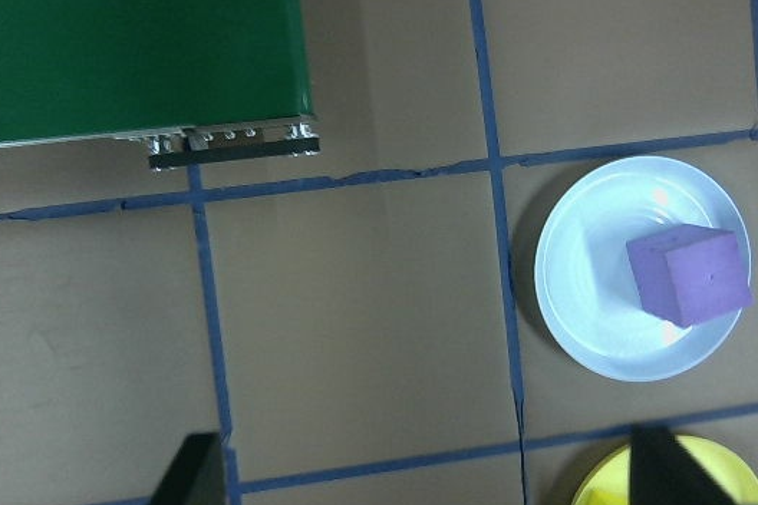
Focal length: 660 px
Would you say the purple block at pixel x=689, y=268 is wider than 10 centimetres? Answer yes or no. no
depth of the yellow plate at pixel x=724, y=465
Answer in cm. 57.3 centimetres
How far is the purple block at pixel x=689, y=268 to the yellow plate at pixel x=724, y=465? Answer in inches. 8.0 inches
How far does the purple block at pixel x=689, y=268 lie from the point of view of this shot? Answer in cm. 49.8 centimetres
